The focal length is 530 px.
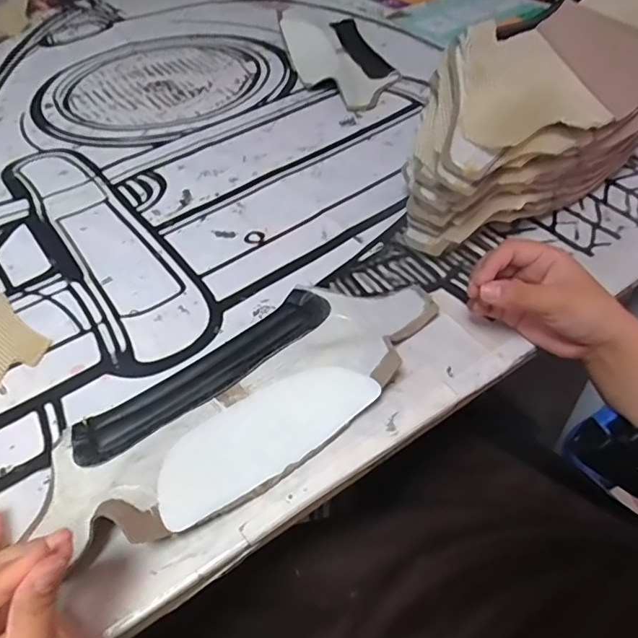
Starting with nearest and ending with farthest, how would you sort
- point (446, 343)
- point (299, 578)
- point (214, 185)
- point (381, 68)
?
1. point (446, 343)
2. point (299, 578)
3. point (214, 185)
4. point (381, 68)

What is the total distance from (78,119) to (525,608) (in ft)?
2.71

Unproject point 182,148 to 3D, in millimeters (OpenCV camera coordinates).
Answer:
(-178, -222, 713)

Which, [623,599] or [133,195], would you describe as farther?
[133,195]

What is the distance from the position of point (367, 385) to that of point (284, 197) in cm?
30.2

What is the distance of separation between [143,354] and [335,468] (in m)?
0.20

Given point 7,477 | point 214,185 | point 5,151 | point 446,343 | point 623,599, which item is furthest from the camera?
point 5,151

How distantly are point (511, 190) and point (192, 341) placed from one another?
0.31m

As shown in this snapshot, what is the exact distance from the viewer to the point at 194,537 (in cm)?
34.5

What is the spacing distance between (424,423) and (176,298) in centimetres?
26.0

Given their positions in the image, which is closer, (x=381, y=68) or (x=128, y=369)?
(x=128, y=369)

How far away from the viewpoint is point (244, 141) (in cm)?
71.6

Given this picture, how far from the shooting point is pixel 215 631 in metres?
0.49

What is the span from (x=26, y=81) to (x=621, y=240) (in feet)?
3.07

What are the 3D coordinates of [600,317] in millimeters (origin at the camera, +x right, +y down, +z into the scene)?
(211, -1, 392)

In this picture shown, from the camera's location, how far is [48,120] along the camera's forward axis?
804 millimetres

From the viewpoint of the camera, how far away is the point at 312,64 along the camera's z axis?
84.9 cm

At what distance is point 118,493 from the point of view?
331 mm

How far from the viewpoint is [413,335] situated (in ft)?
1.47

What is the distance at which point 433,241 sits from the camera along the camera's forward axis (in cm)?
50.9

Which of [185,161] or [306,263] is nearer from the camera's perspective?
[306,263]

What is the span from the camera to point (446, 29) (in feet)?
3.04

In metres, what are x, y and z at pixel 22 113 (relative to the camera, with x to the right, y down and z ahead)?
(-0.446, -0.308, 0.830)
